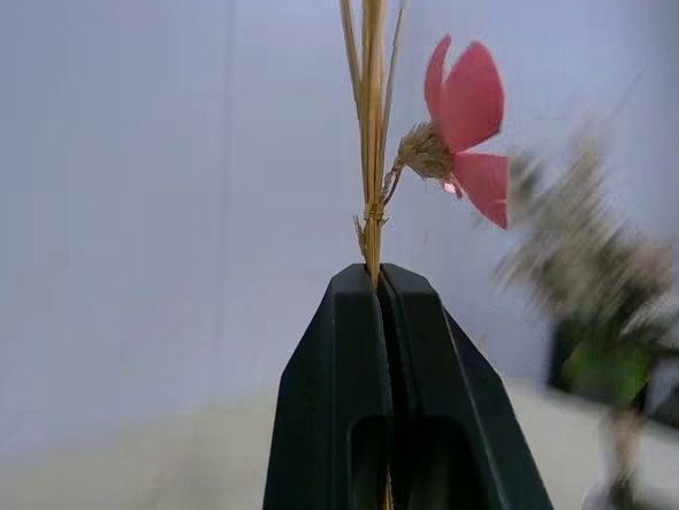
the point at (212, 269) camera range: 60.0 cm
the point at (244, 76) depth beyond the point at (330, 310): 51.2 cm
sensor-to-point at (580, 324) distance: 31.6 cm
